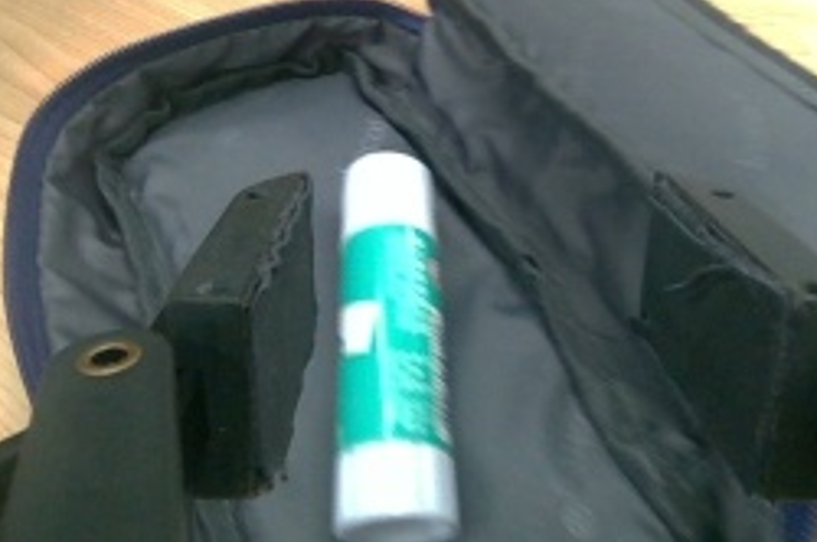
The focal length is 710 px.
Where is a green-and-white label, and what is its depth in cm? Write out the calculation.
Pixel: (390, 298)
Edge pixels: (341, 337), (439, 337)
Span in the image = 439 - 341 = 98 px
Real span ≈ 2.3 cm
Distance = focal length · real span / span in the image = 710 · 2.3 / 98 = 16.7 cm
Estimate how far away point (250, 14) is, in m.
0.230
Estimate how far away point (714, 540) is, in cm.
14.5
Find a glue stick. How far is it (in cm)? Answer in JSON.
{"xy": [393, 468], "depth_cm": 14.2}
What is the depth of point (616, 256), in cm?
17.7
